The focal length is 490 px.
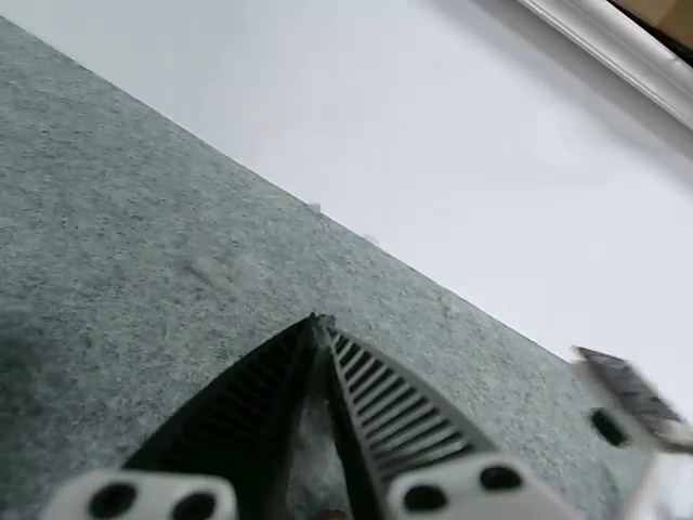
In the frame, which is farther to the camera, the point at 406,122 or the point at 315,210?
the point at 315,210

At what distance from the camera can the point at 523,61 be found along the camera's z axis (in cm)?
38.7

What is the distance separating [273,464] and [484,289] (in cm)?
42.1

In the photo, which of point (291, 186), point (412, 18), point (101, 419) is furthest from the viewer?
point (291, 186)

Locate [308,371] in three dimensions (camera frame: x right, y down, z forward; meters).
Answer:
(-0.009, 0.026, 0.116)

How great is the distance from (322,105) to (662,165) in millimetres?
290

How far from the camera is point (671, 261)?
0.45 meters

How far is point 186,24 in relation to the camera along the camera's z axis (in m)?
0.40

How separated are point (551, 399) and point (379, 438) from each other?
39.2 cm

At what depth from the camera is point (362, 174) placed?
0.44 meters

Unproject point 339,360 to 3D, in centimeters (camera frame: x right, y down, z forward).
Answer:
(-0.2, 2.3, 11.5)

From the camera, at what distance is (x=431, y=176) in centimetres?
43.7

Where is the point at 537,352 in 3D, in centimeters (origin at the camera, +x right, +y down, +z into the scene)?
(19.0, 9.1, 48.6)

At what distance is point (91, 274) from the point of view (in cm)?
26.4

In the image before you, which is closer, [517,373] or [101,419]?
[101,419]

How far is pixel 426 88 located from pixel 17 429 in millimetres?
356

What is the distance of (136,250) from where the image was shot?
295 mm

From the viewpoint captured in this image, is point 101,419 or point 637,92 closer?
point 101,419

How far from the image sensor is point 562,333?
49.6cm

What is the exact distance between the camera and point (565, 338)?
49.8 cm

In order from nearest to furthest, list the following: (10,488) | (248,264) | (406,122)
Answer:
(10,488)
(248,264)
(406,122)

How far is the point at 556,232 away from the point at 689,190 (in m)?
0.11

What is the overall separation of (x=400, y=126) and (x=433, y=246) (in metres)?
0.12
